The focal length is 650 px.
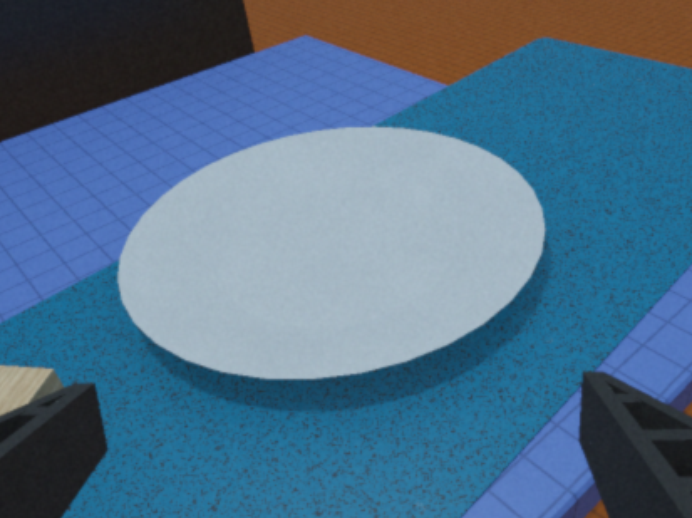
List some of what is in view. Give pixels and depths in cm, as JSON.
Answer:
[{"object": "plate", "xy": [330, 252], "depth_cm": 40.6}]

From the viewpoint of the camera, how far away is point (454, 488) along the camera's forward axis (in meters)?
0.267

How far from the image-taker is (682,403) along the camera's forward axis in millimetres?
305

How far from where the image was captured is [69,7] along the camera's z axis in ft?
2.422

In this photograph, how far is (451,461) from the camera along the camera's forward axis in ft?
0.912

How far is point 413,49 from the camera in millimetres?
2725

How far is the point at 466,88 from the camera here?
23.10 inches

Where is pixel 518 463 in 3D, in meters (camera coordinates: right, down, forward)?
(0.075, 0.089, 0.274)

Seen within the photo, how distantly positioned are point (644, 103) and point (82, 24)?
1.965 feet

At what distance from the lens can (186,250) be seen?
415 millimetres

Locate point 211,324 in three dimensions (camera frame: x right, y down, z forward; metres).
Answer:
(-0.071, 0.036, 0.355)

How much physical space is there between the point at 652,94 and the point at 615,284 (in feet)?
0.857

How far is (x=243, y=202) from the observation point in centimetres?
45.7
